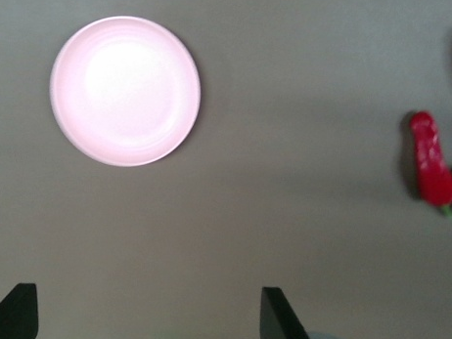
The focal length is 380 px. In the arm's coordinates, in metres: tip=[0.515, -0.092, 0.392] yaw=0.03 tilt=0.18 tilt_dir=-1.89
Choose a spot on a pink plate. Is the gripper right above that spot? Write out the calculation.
Pink plate: at (125, 88)
Going straight down, the gripper lands at: (182, 140)
Error right in the image ≈ -0.076 m
Error up in the image ≈ 0.073 m
Image right, in the arm's axes = (cos(yaw), sin(yaw)) = (cos(0.03), sin(0.03)) = (1.000, 0.030)
Image up, in the arm's axes = (-sin(yaw), cos(yaw)) = (-0.030, 1.000)
Move = error right × image right + error up × image up = -0.076 × (1.000, 0.030) + 0.073 × (-0.030, 1.000) = (-0.078, 0.071) m
Goal = tip + move = (0.515, -0.092) + (-0.078, 0.071) = (0.437, -0.021) m
Length of the move = √((-0.078)² + 0.071²) = 0.105 m
Lined up (within 0.02 m)? 0.105 ≥ 0.02, so no
